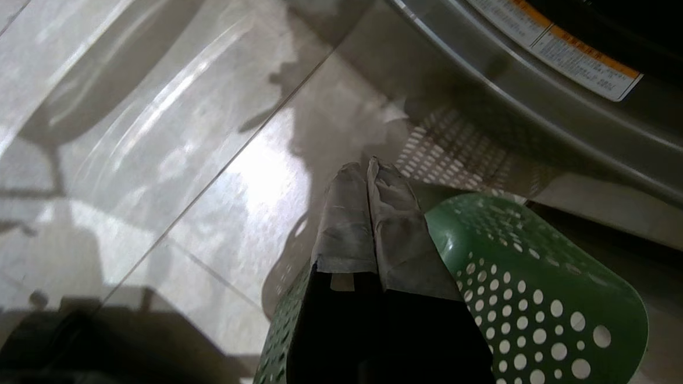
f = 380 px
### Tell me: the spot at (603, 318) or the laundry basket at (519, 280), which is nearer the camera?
spot at (603, 318)

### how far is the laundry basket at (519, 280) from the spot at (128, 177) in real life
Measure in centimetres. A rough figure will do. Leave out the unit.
57

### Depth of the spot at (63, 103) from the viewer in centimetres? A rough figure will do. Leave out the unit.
51

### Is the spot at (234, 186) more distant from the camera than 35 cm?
Yes.

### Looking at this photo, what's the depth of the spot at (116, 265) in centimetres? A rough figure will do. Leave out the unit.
56

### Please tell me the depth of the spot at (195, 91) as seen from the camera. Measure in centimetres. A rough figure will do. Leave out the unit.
53

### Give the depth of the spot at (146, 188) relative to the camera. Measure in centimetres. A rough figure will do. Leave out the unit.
55

